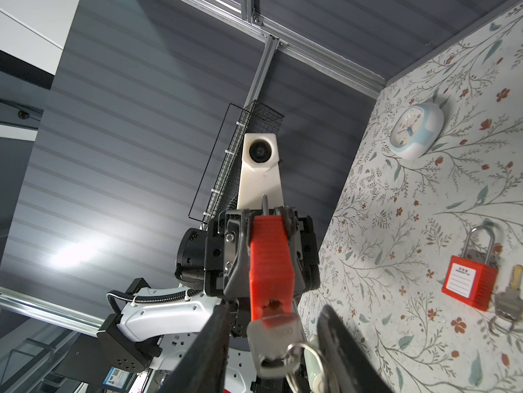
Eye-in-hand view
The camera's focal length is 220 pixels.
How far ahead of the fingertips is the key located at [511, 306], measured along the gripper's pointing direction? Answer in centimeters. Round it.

The key located at [511, 306]: 8 centimeters.

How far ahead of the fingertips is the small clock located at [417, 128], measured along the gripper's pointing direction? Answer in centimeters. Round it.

The small clock located at [417, 128]: 34 centimeters.

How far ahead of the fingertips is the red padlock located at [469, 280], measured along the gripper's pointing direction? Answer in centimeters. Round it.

The red padlock located at [469, 280]: 11 centimeters.

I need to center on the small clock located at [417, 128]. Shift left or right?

Pretty sure it's right.

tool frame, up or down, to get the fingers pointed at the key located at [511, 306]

In the gripper's own frame, the vertical direction toward the key located at [511, 306] is down.

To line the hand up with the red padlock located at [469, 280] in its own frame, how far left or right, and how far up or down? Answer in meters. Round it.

Move the gripper 0.22 meters right and 0.10 meters down.

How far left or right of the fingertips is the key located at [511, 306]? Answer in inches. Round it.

Looks like 9 inches right.

